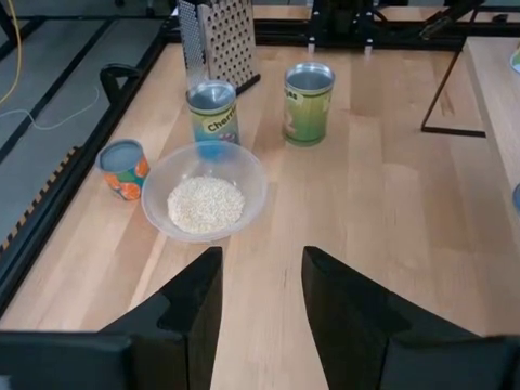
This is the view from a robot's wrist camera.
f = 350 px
Q1. From the wrist camera's point of view, how high or low is the can seen at (310, 77) relative to the gripper's aim? Tell me briefly.
A1. A correction of 4.8 cm up.

Q2. Tell me which way, left or right, the TCP should go for the bowl seen at (215, 158). Tell me briefly.
A2. That's left.

Q3. My fingers vs the can seen at (310, 77): how far apart, left to right? Tell me briefly.
A3. Close to 10.1 cm to the right.

Q4. How far is the can seen at (310, 77) from me, looking through this camera? Tell me briefly.
A4. It's roughly 48.3 cm from the lens.

